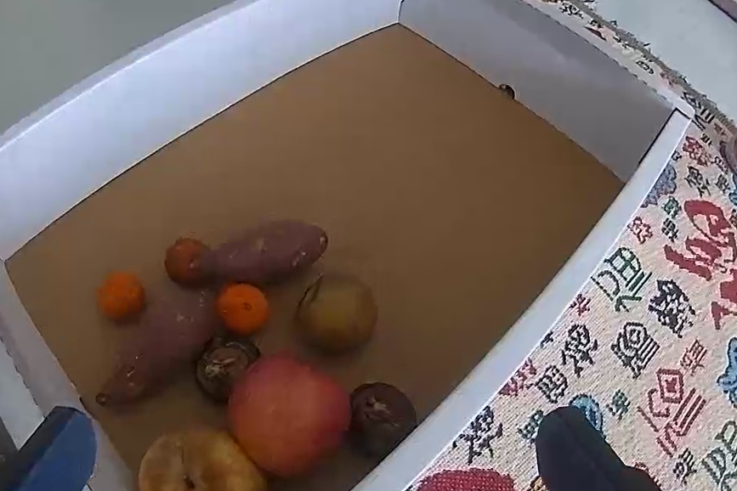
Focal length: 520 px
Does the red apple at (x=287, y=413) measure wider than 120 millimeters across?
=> no
